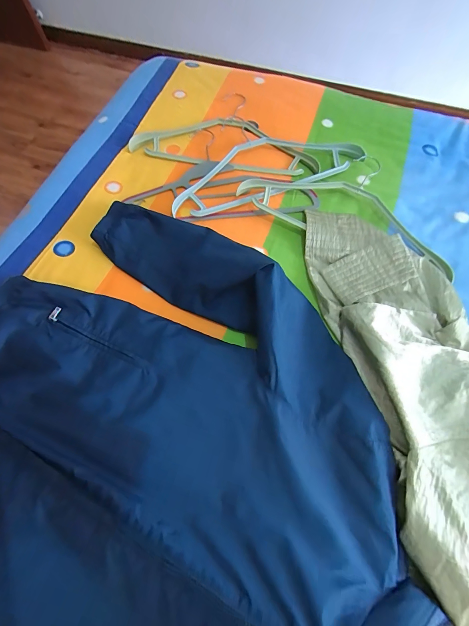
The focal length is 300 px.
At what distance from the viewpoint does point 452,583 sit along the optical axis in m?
0.332

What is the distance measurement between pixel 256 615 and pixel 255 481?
0.111 metres

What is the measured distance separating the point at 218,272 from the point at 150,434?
0.247 metres

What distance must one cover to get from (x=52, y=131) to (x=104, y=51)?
1.710 feet

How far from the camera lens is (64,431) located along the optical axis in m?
0.388

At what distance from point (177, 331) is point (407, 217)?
0.481m

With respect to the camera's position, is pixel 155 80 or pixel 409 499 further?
pixel 155 80

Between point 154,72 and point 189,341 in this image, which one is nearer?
point 189,341

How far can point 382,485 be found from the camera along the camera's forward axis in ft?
1.164

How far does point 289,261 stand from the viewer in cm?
54.4

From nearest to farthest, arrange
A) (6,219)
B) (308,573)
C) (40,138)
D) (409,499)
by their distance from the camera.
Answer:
(308,573) < (409,499) < (6,219) < (40,138)

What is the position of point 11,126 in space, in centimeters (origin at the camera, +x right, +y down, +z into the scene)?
(-102.7, -86.1, 132.1)

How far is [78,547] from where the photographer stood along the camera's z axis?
0.339m

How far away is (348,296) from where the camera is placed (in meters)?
0.490

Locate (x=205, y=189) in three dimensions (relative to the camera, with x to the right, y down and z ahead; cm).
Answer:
(-5.7, -24.6, 57.8)

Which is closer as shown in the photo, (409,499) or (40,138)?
(409,499)

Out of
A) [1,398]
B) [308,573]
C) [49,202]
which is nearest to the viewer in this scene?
[308,573]

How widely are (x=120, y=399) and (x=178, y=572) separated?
7.87 inches

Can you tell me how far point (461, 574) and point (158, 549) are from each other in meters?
0.324

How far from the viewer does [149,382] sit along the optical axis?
0.409m

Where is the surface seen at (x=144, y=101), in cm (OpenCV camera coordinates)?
(-20.4, -48.2, 65.7)

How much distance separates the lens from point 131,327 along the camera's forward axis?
0.448 meters

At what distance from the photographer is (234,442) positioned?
1.241 ft
